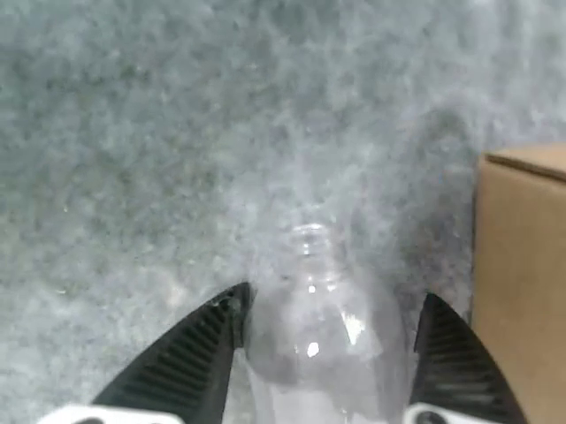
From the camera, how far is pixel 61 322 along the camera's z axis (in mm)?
125

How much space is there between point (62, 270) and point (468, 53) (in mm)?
132

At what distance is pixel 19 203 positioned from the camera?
4.35 inches

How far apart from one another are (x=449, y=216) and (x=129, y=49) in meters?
0.106

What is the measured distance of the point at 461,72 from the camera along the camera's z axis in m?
0.114

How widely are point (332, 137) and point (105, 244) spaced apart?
73 millimetres

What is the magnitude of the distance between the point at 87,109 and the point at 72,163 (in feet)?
0.051

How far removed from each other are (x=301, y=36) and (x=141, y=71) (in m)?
0.042

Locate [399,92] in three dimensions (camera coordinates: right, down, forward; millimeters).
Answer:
(34, -34, 113)

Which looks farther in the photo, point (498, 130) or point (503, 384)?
point (498, 130)

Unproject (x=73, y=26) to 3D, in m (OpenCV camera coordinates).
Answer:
(-0.050, -0.045, 0.098)

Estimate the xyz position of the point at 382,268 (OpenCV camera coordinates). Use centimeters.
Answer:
(3.4, 1.9, 13.3)

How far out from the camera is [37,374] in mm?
130

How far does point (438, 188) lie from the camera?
0.125 m

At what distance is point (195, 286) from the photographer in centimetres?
12.6

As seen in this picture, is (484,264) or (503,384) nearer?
(503,384)

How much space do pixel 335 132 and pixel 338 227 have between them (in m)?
0.030

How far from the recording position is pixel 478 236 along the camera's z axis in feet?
0.417

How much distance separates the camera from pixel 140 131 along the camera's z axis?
10.8 cm

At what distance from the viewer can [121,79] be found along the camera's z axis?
0.338 ft

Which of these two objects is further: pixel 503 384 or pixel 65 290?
pixel 65 290
